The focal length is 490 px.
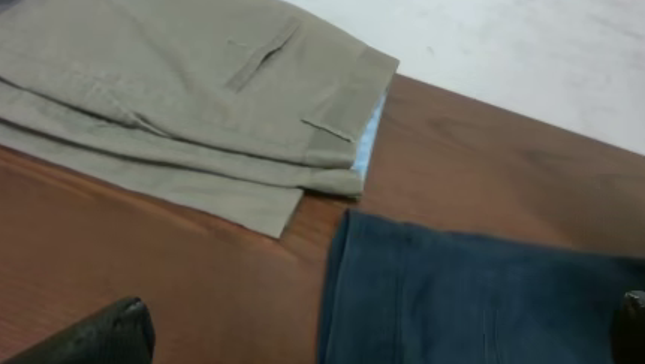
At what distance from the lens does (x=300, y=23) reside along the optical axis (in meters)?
0.48

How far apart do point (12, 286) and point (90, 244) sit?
4.2cm

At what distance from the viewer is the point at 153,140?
0.36 meters

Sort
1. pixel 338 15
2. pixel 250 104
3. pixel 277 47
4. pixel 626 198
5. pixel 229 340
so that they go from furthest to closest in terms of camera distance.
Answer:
pixel 338 15
pixel 626 198
pixel 277 47
pixel 250 104
pixel 229 340

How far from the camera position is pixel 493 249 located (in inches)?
14.53

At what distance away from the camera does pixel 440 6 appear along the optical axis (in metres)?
0.53

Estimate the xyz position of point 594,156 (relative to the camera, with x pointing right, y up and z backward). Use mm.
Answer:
(325, 29, -543)

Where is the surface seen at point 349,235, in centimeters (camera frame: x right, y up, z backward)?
(2.0, -3.8, -34.9)

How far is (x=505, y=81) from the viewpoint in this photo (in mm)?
564

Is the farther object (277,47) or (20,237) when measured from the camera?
(277,47)

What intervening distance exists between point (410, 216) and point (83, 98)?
0.25 m

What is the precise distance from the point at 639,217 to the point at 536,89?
190 millimetres

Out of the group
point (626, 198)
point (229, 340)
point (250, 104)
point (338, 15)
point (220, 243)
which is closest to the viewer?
point (229, 340)

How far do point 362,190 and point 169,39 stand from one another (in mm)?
209

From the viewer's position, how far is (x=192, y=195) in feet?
1.14

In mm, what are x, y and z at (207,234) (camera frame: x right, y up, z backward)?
(-73, -33, -327)

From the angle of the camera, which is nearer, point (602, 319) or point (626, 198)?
point (602, 319)

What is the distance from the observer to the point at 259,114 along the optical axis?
0.39 m

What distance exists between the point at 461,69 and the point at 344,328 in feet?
1.27

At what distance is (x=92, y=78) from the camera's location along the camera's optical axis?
367 millimetres

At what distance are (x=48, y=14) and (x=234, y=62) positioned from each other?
0.14 metres

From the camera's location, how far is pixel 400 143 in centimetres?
46.9
